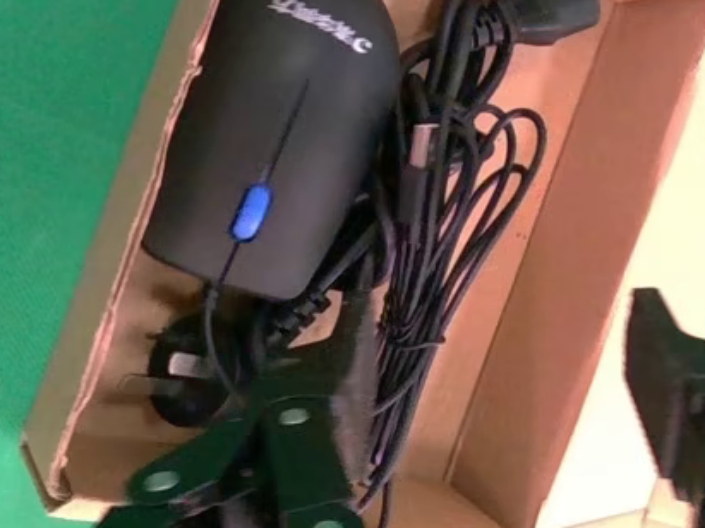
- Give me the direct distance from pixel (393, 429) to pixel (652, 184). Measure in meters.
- 0.146 meters
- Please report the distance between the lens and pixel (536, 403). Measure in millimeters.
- 316 millimeters
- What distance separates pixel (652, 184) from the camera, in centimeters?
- 29.9 centimeters
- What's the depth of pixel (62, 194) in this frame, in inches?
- 9.0 inches
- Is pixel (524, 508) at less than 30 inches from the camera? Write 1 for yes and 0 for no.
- 1
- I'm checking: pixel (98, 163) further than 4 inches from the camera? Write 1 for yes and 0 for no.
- 1
